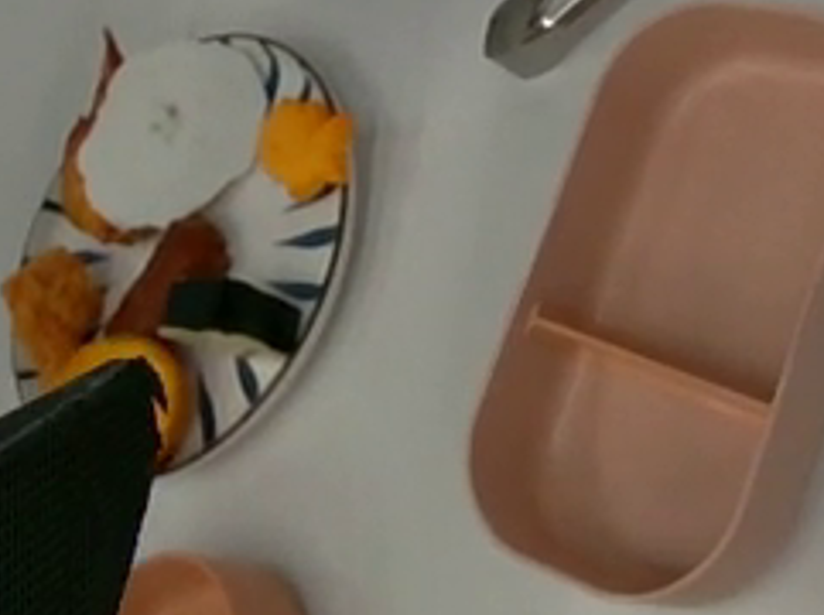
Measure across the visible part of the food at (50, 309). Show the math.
Real size ≈ 4.0 cm
Endpoints: (13, 334), (93, 281)
Size in the image = sqrt((93 - 13)^2 + (334 - 281)^2) = 96 px
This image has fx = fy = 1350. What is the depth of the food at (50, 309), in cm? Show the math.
Distance from the camera = focal length * real size / size in the image = 1350 * 4.0 / 96 = 56.2 cm
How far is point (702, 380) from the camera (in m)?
0.41
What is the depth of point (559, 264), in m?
0.44
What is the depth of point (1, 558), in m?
0.11
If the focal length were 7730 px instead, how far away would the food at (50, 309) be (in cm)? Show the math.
Distance from the camera = focal length * real size / size in the image = 7730 * 4.0 / 96 = 322.1 cm
